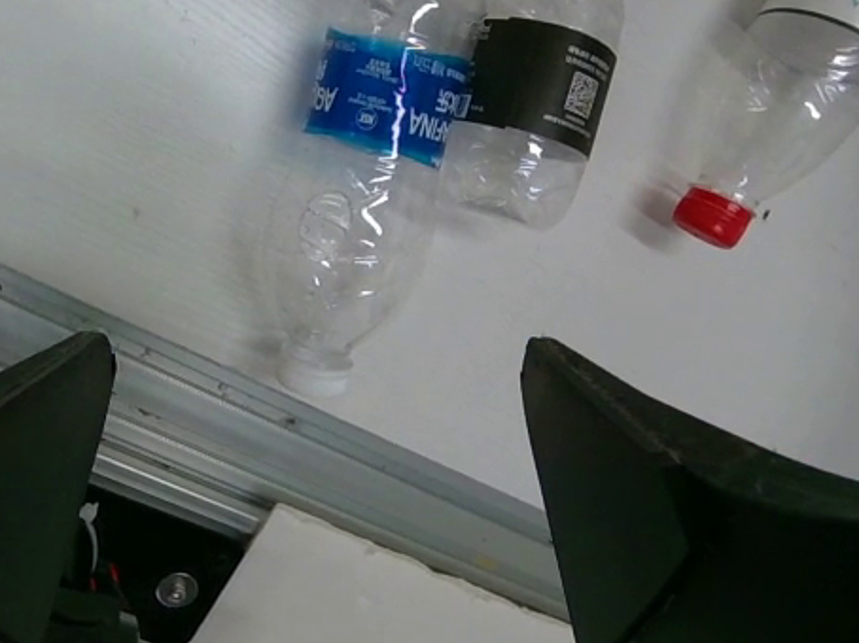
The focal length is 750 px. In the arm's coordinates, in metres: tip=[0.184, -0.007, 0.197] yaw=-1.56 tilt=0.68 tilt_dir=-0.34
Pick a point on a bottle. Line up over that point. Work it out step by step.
Bottle: pixel (519, 148)
Spot straight below the gripper: (217, 202)
Gap right in the picture ≈ 0.112 m
Gap up in the picture ≈ 0.027 m
Picture right, in the arm's axes = (cos(yaw), sin(yaw)) = (cos(-1.56), sin(-1.56)) = (0.011, -1.000)
Picture up, in the arm's axes = (-sin(yaw), cos(yaw)) = (1.000, 0.011)
Move = gap right × picture right + gap up × picture up = 0.112 × (0.011, -1.000) + 0.027 × (1.000, 0.011) = (0.028, -0.112) m
Target = tip + move = (0.184, -0.007) + (0.028, -0.112) = (0.212, -0.119) m
Length of the move = √(0.028² + (-0.112)²) = 0.115 m
Lined up already (within 0.02 m)? 0.115 ≥ 0.02, so no
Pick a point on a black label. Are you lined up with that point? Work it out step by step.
Black label: pixel (540, 76)
Spot straight below the gripper: (217, 202)
Gap right in the picture ≈ 0.119 m
Gap up in the picture ≈ 0.054 m
Picture right, in the arm's axes = (cos(yaw), sin(yaw)) = (cos(-1.56), sin(-1.56)) = (0.011, -1.000)
Picture up, in the arm's axes = (-sin(yaw), cos(yaw)) = (1.000, 0.011)
Move = gap right × picture right + gap up × picture up = 0.119 × (0.011, -1.000) + 0.054 × (1.000, 0.011) = (0.055, -0.118) m
Target = tip + move = (0.184, -0.007) + (0.055, -0.118) = (0.239, -0.125) m
Length of the move = √(0.055² + (-0.118)²) = 0.130 m
Lined up (within 0.02 m)? 0.130 ≥ 0.02, so no
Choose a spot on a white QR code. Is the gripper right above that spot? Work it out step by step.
White QR code: pixel (583, 91)
Spot straight below the gripper: (217, 202)
Gap right in the picture ≈ 0.137 m
Gap up in the picture ≈ 0.049 m
Picture right, in the arm's axes = (cos(yaw), sin(yaw)) = (cos(-1.56), sin(-1.56)) = (0.011, -1.000)
Picture up, in the arm's axes = (-sin(yaw), cos(yaw)) = (1.000, 0.011)
Move = gap right × picture right + gap up × picture up = 0.137 × (0.011, -1.000) + 0.049 × (1.000, 0.011) = (0.051, -0.136) m
Target = tip + move = (0.184, -0.007) + (0.051, -0.136) = (0.235, -0.143) m
Length of the move = √(0.051² + (-0.136)²) = 0.145 m
Lined up (within 0.02 m)? 0.145 ≥ 0.02, so no
